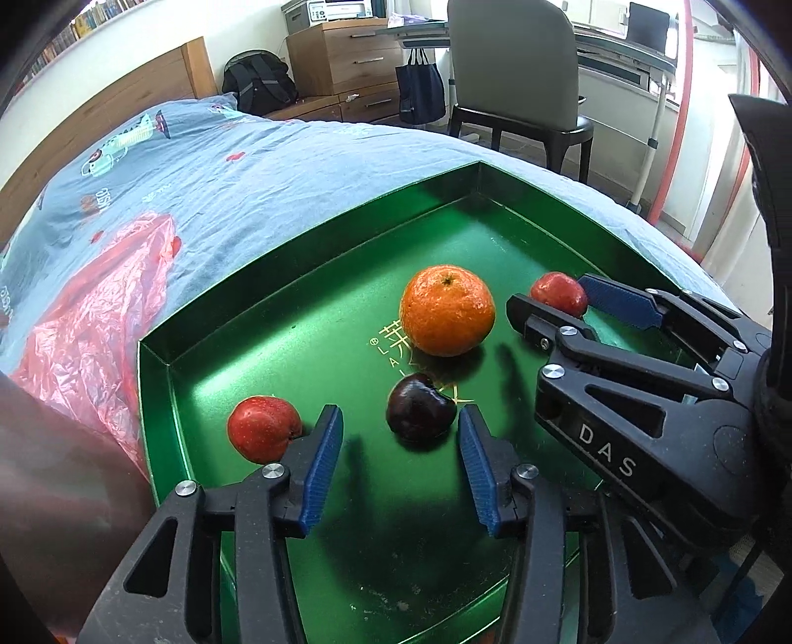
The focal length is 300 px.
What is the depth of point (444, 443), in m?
0.131
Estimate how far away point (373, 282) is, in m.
0.191
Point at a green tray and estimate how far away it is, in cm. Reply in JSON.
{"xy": [317, 243], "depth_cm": 19.3}
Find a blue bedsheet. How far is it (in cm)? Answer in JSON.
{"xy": [238, 164], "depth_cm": 40.1}
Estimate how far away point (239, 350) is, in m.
0.172
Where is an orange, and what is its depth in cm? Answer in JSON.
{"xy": [448, 310], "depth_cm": 12.8}
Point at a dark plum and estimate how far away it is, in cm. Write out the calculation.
Location: (420, 407)
Edges: (393, 387), (442, 435)
Size in pixels = sqrt((442 - 393)^2 + (435 - 387)^2) = 69 px
Physical size: about 2.9 cm
Distance from the camera = focal length * physical size / size in pixels = 300 * 2.9 / 69 = 12.6 cm
